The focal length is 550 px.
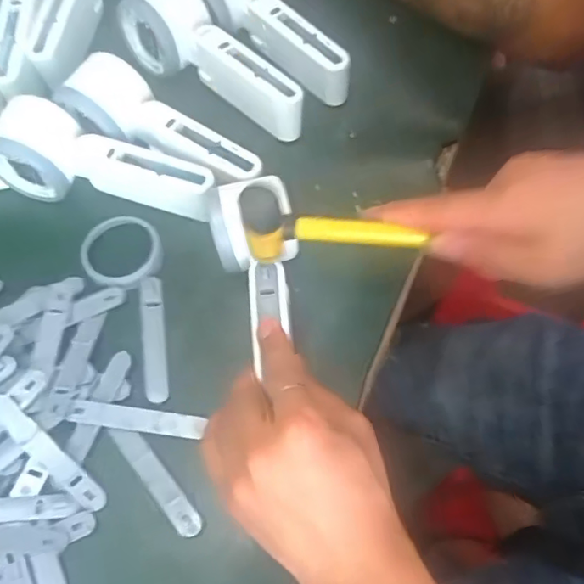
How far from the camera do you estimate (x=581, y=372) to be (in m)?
0.50

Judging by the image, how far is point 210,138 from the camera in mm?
418

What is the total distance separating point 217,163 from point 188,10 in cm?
14.1

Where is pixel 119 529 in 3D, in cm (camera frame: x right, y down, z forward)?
(-10.7, 15.0, 33.6)

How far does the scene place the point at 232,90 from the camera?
0.46 meters

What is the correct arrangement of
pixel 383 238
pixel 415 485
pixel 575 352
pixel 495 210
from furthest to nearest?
pixel 415 485 → pixel 575 352 → pixel 383 238 → pixel 495 210

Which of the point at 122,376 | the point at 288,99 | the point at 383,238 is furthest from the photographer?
the point at 288,99

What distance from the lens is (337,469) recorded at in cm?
26.3

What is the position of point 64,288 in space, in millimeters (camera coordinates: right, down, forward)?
(-159, 1, 409)

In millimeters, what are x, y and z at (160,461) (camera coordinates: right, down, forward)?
(-84, 111, 349)

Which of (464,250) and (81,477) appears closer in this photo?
(464,250)

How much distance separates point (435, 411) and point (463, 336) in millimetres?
91

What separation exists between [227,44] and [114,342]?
9.48 inches

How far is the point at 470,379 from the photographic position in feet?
1.86

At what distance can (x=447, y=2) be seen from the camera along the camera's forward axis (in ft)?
1.52

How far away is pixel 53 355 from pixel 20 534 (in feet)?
0.38

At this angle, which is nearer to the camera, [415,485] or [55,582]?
[55,582]

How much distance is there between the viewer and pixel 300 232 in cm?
32.9

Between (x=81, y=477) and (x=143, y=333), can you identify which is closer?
(x=81, y=477)

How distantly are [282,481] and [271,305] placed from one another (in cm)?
12.1

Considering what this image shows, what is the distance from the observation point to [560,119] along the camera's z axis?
1.958 feet

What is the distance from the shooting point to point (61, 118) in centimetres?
43.4

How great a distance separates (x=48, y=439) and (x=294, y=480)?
179 mm
